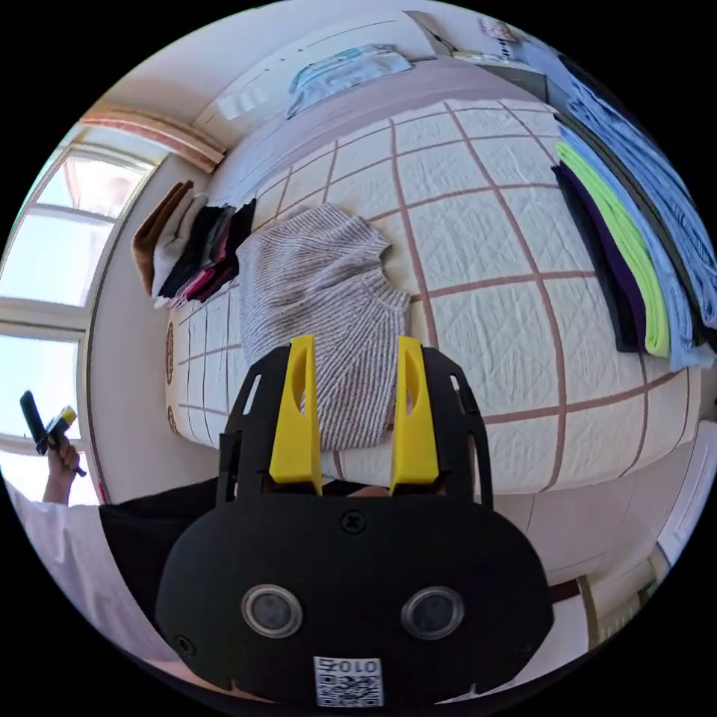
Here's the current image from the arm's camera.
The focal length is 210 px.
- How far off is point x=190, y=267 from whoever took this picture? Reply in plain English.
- Seen from the camera, point x=190, y=267 lies at a depth of 42.2 cm.
